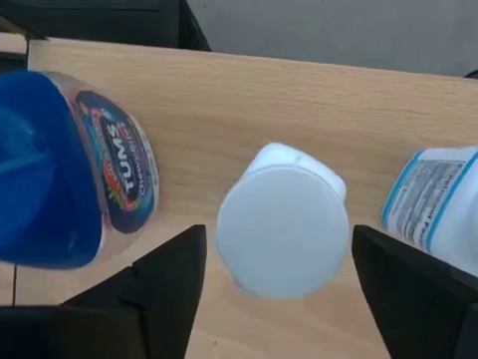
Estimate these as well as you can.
[request] Which side of the blue bottle seen at (48,185), left or right from the camera's view, is nearer to the round cap seen at (282,229) for a hand to reach in?
[reply] Right.
[request] If this image were mirrored top-to-bottom, would the round cap seen at (282,229) then be to the left or right of the blue bottle seen at (48,185)?
[reply] Right.
